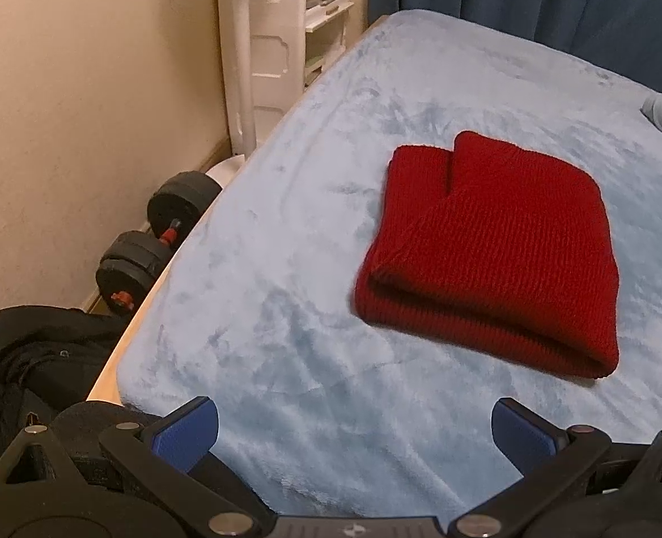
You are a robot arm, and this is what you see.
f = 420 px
the spot at (573, 276) depth from viewpoint (cm): 34.0
camera-nearest of the spot at (322, 483) and the spot at (330, 382): spot at (322, 483)
distance from camera to the spot at (319, 48) (cm): 123.7
